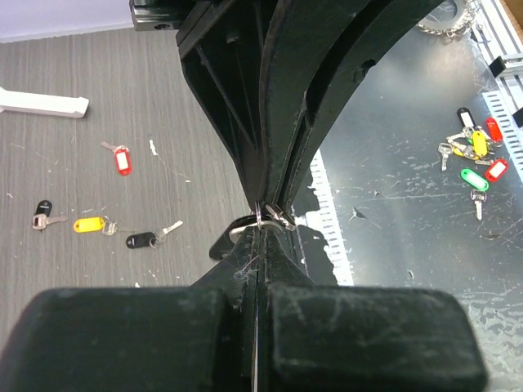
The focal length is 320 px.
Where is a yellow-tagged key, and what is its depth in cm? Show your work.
Pixel: (86, 224)
Endpoints: (73, 226), (103, 223)
Span in pixels = √((103 - 73)² + (226 - 223)²) = 30 px
True span ≈ 5.0 cm
Distance from the camera = focal length × true span / span in pixels = 320 × 5.0 / 30 = 53.3 cm
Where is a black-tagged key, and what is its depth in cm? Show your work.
Pixel: (142, 240)
Endpoints: (126, 243), (155, 237)
Span in pixels = √((155 - 126)² + (243 - 237)²) = 30 px
True span ≈ 4.9 cm
Distance from the camera = focal length × true span / span in pixels = 320 × 4.9 / 30 = 52.3 cm
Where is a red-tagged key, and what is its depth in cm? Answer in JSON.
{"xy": [496, 171], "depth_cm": 55.1}
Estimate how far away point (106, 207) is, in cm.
52.6
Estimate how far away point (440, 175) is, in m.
0.553
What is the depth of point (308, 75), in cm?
9.3
